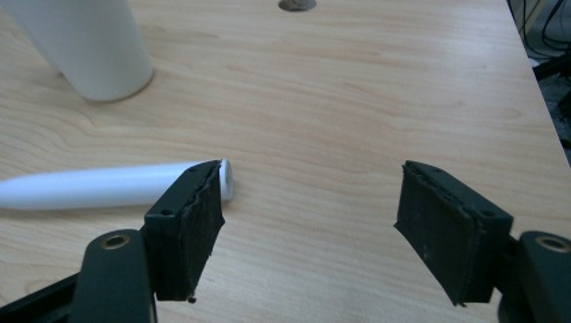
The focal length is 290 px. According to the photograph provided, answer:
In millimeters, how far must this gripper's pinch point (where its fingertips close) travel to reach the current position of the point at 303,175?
88

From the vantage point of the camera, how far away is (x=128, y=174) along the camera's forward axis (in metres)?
0.181

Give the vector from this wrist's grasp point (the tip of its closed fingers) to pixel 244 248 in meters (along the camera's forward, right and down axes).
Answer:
(0.057, -0.032, 0.044)

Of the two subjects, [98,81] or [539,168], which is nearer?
[539,168]

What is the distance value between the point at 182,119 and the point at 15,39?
0.280 metres

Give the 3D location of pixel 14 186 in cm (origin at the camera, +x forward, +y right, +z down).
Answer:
(18.0, -16.8, 1.6)

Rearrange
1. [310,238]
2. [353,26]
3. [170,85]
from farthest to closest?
1. [353,26]
2. [170,85]
3. [310,238]

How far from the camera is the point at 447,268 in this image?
0.249 feet

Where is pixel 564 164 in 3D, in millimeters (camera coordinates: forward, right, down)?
(199, 191, 3)

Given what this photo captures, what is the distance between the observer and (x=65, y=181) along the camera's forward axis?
0.592 feet

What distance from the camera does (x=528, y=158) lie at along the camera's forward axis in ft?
0.666

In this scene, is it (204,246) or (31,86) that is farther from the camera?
(31,86)

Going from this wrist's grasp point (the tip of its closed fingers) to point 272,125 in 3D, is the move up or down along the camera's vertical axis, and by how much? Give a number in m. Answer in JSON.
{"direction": "up", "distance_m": 0.035}

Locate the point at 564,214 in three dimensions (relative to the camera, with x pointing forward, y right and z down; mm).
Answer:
(175, 169, 32)

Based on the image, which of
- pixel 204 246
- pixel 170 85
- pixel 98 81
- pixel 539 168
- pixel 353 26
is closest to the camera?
pixel 204 246

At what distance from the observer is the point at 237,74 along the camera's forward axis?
28.0 centimetres

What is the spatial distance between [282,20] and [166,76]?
154mm

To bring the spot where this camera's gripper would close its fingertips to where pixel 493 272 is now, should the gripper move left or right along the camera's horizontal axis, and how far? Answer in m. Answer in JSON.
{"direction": "right", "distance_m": 0.040}

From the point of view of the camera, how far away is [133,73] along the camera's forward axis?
0.254 m

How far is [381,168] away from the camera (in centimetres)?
20.2

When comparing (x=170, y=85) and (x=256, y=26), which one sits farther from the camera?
(x=256, y=26)

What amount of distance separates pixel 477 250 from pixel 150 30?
0.389 meters

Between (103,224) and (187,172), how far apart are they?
131mm

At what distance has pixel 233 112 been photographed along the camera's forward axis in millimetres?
245

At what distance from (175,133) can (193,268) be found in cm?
17.7

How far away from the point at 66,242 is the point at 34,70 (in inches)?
9.03

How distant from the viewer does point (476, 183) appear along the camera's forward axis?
19.1 centimetres
